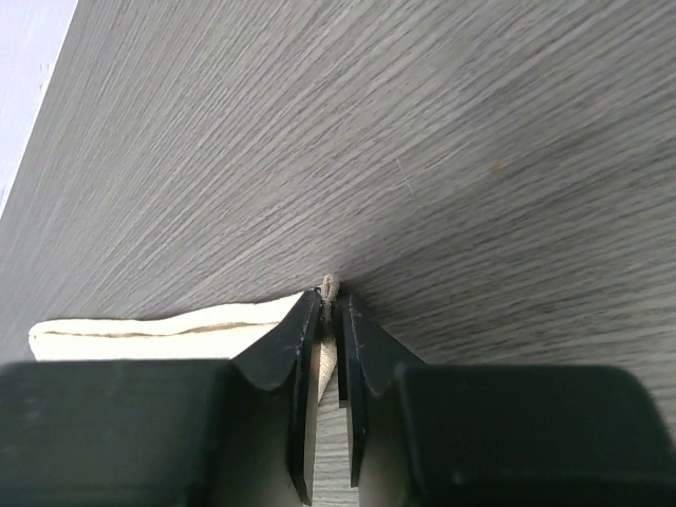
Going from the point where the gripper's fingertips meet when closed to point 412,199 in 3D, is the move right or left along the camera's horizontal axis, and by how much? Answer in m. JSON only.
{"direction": "right", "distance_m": 0.026}

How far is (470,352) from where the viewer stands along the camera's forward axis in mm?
127

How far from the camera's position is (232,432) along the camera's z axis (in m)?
0.045

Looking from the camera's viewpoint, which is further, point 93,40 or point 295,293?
point 93,40

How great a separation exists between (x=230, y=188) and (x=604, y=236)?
14.7cm

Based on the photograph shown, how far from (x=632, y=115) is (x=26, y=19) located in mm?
320

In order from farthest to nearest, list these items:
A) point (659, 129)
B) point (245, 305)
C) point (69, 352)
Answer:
point (69, 352) > point (245, 305) > point (659, 129)

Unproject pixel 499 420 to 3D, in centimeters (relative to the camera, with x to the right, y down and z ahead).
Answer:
(1.2, 1.3, 3.1)

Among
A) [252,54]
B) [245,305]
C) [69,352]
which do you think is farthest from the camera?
[69,352]

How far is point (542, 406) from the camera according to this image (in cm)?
3.1

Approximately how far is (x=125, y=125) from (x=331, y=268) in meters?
0.172

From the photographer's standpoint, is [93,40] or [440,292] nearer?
[440,292]

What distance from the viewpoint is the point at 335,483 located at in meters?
0.176

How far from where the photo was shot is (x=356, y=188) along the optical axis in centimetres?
14.5

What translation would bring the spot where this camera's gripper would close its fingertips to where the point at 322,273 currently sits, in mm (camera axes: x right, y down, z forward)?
(-4, -10, 12)

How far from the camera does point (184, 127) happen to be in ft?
0.673

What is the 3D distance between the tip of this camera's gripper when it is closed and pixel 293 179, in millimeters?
51

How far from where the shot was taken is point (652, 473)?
2.8 centimetres

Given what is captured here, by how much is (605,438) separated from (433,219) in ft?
0.332

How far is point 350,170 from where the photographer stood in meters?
0.145

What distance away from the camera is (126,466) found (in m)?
0.029

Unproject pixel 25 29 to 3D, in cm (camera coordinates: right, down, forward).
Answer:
(-19.5, -13.9, 25.5)

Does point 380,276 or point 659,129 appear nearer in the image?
point 659,129

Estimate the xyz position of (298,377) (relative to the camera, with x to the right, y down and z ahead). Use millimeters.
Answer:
(-8, 24, 80)

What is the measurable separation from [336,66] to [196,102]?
0.282 feet

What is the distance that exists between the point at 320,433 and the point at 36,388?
0.159 m

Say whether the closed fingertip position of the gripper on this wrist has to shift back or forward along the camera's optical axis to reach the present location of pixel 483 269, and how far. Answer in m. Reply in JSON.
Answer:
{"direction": "back", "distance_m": 0.029}
